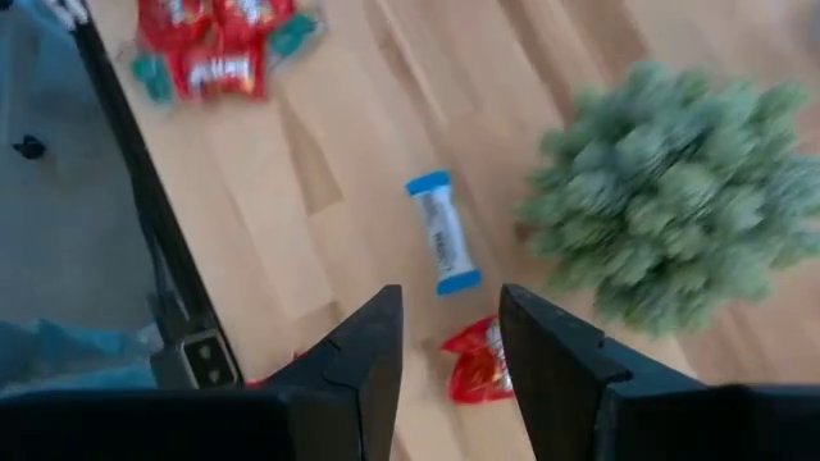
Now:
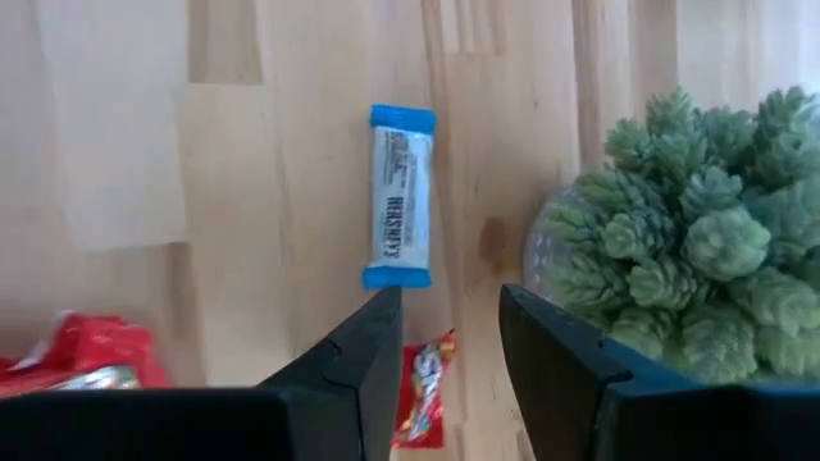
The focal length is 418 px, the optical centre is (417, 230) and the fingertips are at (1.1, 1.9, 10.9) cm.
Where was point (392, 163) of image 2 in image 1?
[429, 213]
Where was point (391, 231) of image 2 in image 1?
[442, 255]
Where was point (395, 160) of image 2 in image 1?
[430, 211]
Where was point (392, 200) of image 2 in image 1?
[437, 235]
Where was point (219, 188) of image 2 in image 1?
[341, 265]
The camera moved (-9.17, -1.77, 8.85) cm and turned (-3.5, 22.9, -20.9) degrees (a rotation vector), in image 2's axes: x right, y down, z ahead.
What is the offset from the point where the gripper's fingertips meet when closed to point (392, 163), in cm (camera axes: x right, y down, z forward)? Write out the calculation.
Same point in image 1: (429, 213)
Lens distortion: small
Corrected for the turn = (429, 213) rotated by (3.5, -22.9, 20.9) degrees = (269, 159)
Shift in x = 269 - 392 = -123 px
Pixels from centre = 269 - 417 = -148 px
Depth = (focal length · move right - pixels from centre · move ahead) / shift = (418 · (-9.17) - (-148) · 8.85) / (-123) = (-3833.06 - (-1309.8)) / (-123) = -2523.26 / (-123) = 20.5 cm
Right of the camera = (x - centre x) · depth / focal length = (392 - 417) · 20.5 / 418 = -1.2 cm
Down from the camera = (y - centre y) · depth / focal length = (163 - 230) · 20.5 / 418 = -3.3 cm
Offset = (right, down, depth) - fingertips = (-1.2, -3.3, 20.5) - (1.1, 1.9, 10.9) = (-2.3, -5.2, 9.6) cm
Between the fingers? no
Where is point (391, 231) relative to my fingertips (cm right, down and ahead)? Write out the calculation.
Same point in image 1: (442, 255)
Lens distortion: small
Corrected for the turn = (442, 255) rotated by (3.5, -22.9, 20.9) degrees = (266, 206)
Shift in x = 266 - 391 = -125 px
Pixels from centre = 266 - 417 = -151 px
Depth = (focal length · move right - pixels from centre · move ahead) / shift = (418 · (-9.17) - (-151) · 8.85) / (-125) = (-3833.06 - (-1336.35)) / (-125) = -2496.71 / (-125) = 20.0 cm
Right of the camera = (x - centre x) · depth / focal length = (391 - 417) · 20.0 / 418 = -1.2 cm
Down from the camera = (y - centre y) · depth / focal length = (231 - 230) · 20.0 / 418 = 0.0 cm
Offset = (right, down, depth) - fingertips = (-1.2, 0.0, 20.0) - (1.1, 1.9, 10.9) = (-2.3, -1.9, 9.1) cm
Between the fingers? no
